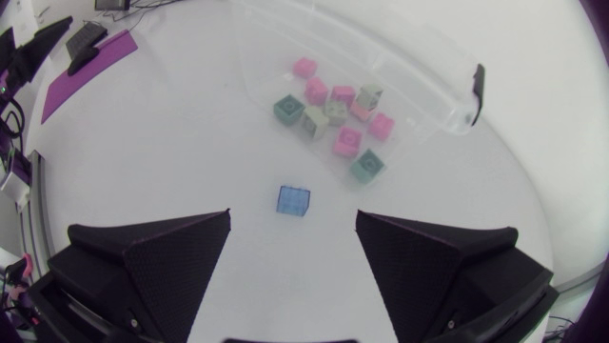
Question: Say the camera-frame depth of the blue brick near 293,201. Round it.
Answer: 0.22 m

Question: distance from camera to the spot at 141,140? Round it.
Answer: 0.26 m

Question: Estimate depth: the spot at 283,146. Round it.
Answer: 0.29 m

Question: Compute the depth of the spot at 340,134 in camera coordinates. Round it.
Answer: 0.22 m

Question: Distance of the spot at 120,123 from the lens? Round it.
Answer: 0.27 m

